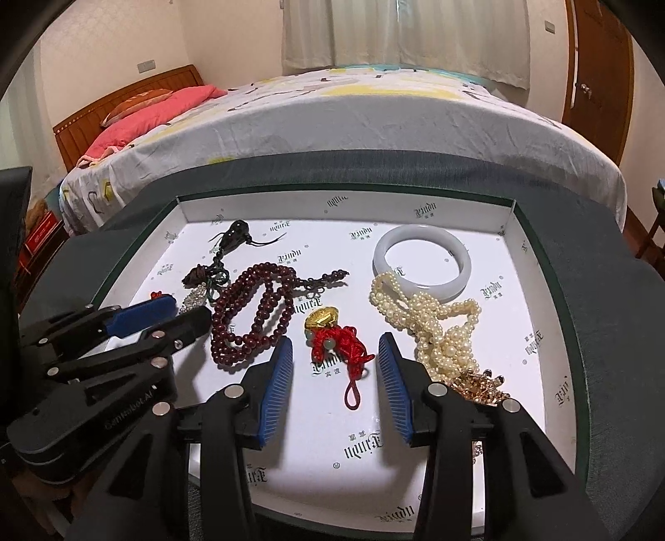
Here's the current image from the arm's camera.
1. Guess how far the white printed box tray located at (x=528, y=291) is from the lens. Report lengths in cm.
roughly 13.7 centimetres
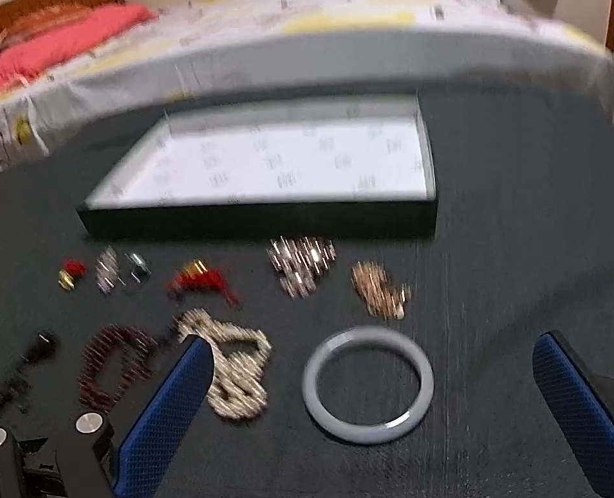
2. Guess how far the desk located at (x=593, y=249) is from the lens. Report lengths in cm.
roughly 24.2 centimetres
